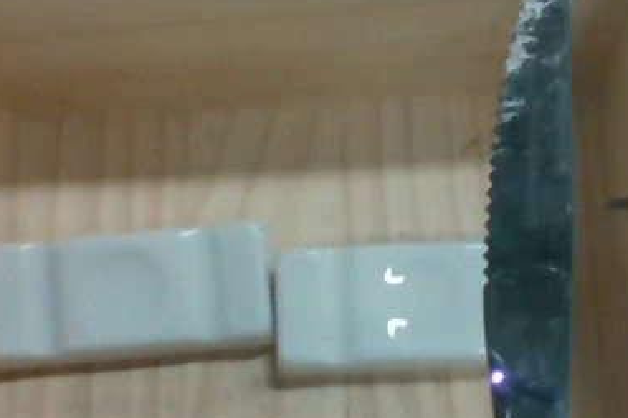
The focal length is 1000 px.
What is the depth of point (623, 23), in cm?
33.7
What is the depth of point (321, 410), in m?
0.358
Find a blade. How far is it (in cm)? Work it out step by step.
Position in the image: (531, 182)
Endpoints: (486, 278), (571, 280)
Apparent size = √((571 − 486)² + (280 − 278)²) = 85 px
Physical size ≈ 1.4 cm
Distance = focal length × physical size ÷ apparent size = 1000 × 1.4 ÷ 85 = 16.5 cm
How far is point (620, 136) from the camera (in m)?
0.351
